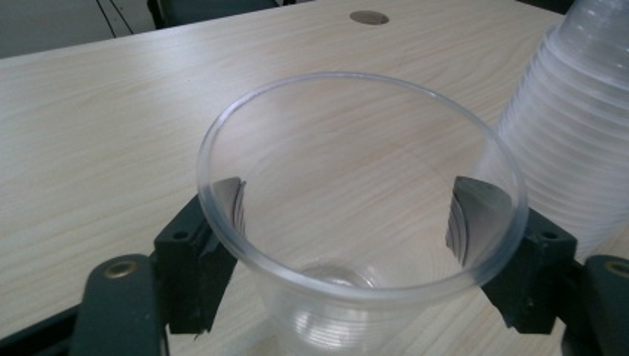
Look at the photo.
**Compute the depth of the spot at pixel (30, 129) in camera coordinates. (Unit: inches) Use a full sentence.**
Seen from the camera, the spot at pixel (30, 129) lies at a depth of 8.6 inches.

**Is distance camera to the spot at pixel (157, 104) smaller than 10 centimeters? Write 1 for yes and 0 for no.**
0

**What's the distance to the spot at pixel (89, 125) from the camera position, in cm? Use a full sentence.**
The depth of the spot at pixel (89, 125) is 22.4 centimeters.

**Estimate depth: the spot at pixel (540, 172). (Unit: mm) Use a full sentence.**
In this image, the depth of the spot at pixel (540, 172) is roughly 138 millimeters.

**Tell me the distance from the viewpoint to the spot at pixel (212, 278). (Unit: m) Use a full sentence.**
The distance between the lens and the spot at pixel (212, 278) is 0.073 meters.

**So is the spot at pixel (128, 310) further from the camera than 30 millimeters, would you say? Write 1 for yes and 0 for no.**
1

